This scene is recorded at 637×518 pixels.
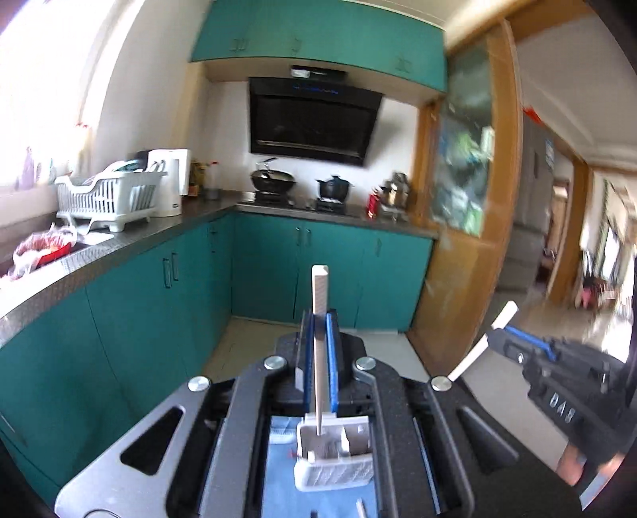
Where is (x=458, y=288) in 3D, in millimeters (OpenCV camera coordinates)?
(786, 199, 1210)

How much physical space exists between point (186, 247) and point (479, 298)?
4.347ft

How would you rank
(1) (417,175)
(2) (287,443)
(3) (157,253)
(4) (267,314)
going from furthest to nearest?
(1) (417,175) > (4) (267,314) > (3) (157,253) > (2) (287,443)

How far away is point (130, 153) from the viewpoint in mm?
935

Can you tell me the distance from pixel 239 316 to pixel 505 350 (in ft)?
5.426

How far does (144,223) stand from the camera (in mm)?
671

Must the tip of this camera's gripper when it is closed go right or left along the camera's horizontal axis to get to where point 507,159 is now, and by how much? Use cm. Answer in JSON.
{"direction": "right", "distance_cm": 89.3}

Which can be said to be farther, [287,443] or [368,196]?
[368,196]

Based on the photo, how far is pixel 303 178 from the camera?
185.1 cm

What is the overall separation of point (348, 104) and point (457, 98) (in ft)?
2.521

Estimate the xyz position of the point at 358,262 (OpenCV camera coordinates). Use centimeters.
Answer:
(24.7, 5.9, 152.7)

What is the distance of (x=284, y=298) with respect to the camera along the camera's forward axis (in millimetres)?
1568

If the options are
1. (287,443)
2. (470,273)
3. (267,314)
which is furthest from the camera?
(267,314)

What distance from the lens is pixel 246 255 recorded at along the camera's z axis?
1.474 meters

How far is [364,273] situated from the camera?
5.079ft

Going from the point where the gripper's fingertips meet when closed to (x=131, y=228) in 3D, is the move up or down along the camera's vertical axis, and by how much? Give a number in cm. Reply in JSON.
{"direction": "up", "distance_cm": 11.2}

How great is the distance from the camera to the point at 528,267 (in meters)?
1.421

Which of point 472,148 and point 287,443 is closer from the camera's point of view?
point 287,443

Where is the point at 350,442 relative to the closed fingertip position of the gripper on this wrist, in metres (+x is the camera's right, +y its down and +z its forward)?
(0.052, 0.272, 0.177)

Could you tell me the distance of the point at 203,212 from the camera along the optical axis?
3.218 ft

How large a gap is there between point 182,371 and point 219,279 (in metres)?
0.582

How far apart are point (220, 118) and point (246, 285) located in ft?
4.464

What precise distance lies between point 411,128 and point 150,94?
196.8 cm

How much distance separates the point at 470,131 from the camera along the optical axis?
1.138 m

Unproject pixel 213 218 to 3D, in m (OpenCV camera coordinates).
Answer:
(-0.490, -0.163, 1.065)

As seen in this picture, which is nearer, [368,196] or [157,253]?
[157,253]

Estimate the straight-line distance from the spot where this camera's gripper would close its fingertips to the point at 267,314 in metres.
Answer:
1.553
